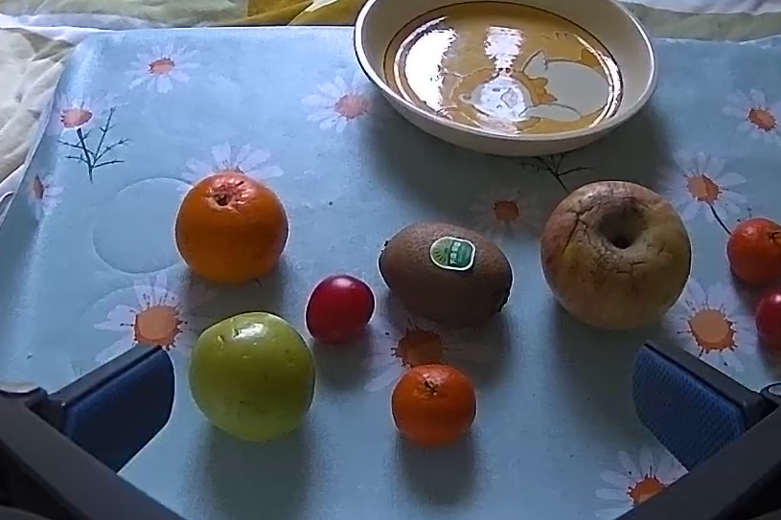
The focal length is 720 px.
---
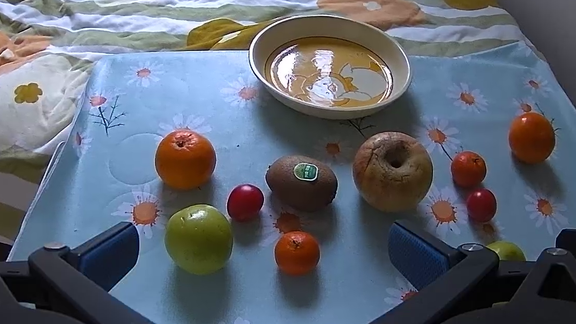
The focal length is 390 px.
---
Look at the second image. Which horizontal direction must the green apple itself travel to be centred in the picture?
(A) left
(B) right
(B)

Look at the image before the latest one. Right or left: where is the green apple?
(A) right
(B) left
(B)

